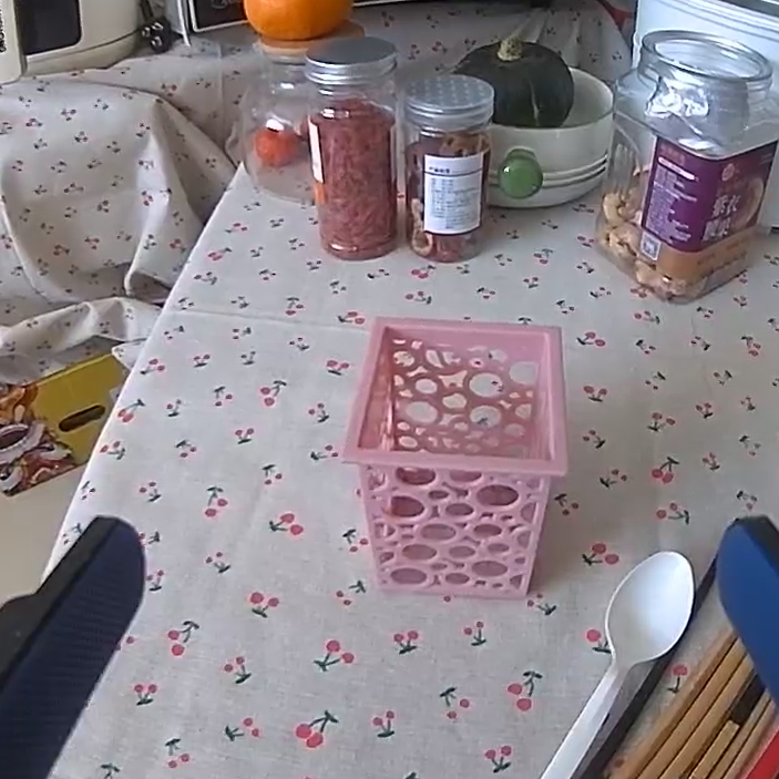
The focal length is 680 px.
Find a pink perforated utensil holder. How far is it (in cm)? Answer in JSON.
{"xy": [454, 433], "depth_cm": 31.3}
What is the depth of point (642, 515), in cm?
31.8
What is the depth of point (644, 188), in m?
0.419
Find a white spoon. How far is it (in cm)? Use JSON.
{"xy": [652, 604], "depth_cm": 27.4}
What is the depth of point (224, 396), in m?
0.380
